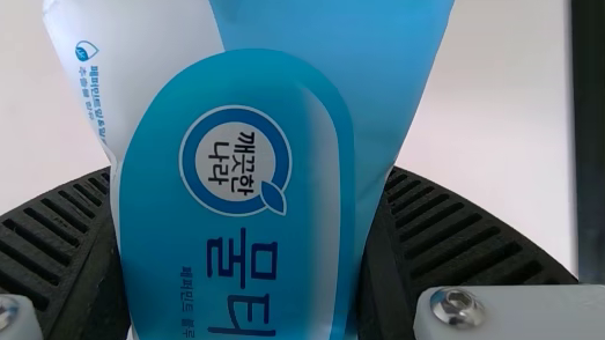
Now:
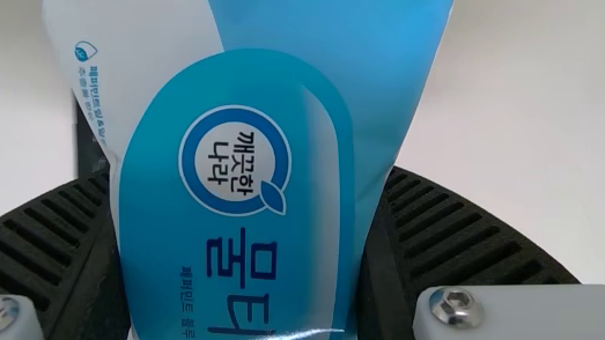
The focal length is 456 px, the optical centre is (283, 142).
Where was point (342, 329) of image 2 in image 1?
moved
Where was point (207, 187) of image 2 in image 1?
moved
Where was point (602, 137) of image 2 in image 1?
out of view
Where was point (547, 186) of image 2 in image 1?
out of view
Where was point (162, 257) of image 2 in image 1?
moved
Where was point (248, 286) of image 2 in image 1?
moved
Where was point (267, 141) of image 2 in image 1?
moved
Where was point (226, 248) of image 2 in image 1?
moved
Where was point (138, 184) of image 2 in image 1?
moved
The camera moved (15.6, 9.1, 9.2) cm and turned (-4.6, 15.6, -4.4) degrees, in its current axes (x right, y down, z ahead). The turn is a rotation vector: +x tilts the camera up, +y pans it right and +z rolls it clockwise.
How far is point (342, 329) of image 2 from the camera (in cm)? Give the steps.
Same point in image 1: it moved, so can't triangulate
Depth ≈ 8.7 cm
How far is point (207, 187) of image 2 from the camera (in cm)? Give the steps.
Same point in image 1: it moved, so can't triangulate
Depth ≈ 8.0 cm
